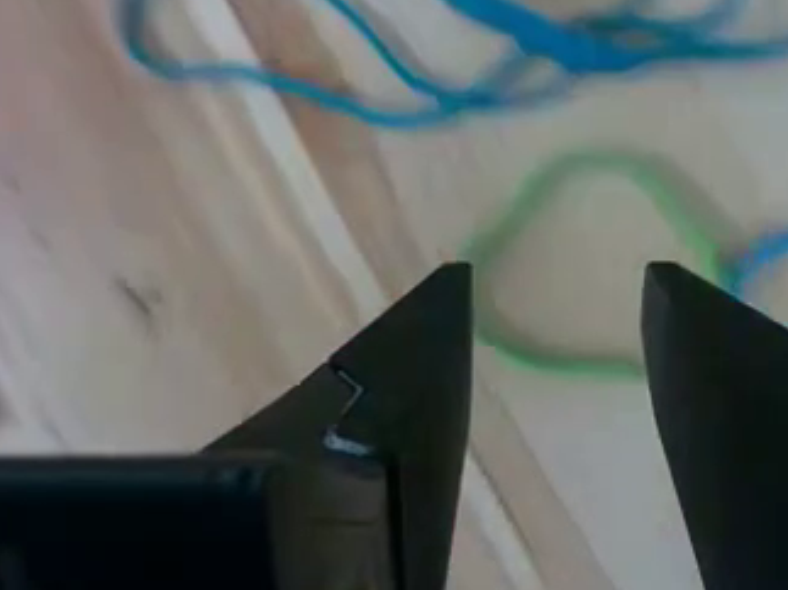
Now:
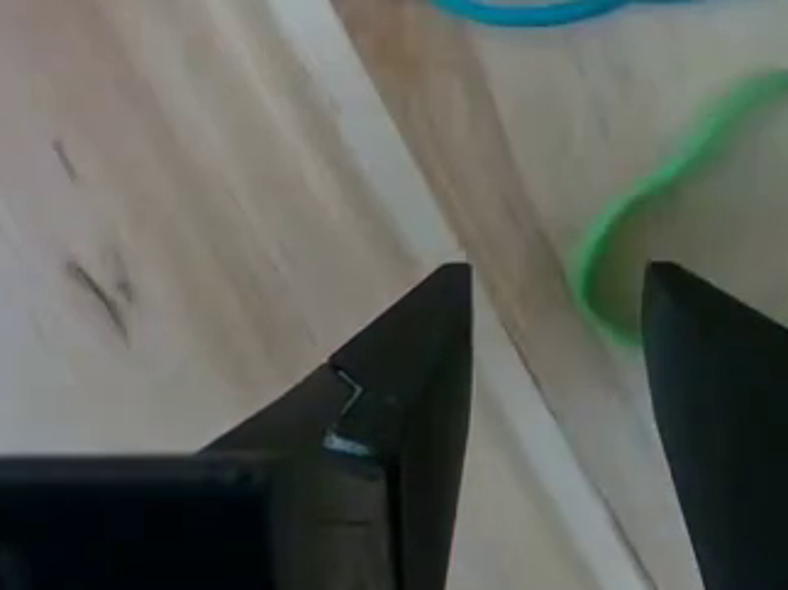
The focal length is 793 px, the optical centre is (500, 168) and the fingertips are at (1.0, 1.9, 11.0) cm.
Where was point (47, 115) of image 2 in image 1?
[110, 190]
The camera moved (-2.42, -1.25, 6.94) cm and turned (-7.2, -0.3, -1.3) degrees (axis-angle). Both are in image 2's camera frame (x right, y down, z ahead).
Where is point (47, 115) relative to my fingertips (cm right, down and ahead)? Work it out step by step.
Match in image 1: (110, 190)
Lens distortion: small
Without the rotation = (110, 190) rotated by (7.2, 0.3, 1.3) degrees = (114, 81)
Disparity in x = 114 - 47 = 67 px
Pixels from centre = 114 - 500 = -386 px
Depth = (focal length × move right - pixels from centre × move ahead) / disparity = (793 × (-2.42) - (-386) × 6.94) / 67 = (-1919.06 - (-2678.84)) / 67 = 759.78 / 67 = 11.3 cm
Right of the camera = (x - centre x) × depth / focal length = (47 - 500) × 11.3 / 793 = -6.5 cm
Down from the camera = (y - centre y) × depth / focal length = (115 - 168) × 11.3 / 793 = -0.8 cm
Offset = (right, down, depth) - fingertips = (-6.5, -0.8, 11.3) - (1.0, 1.9, 11.0) = (-7.5, -2.7, 0.3) cm
Would the fingertips close on that exact spot? no
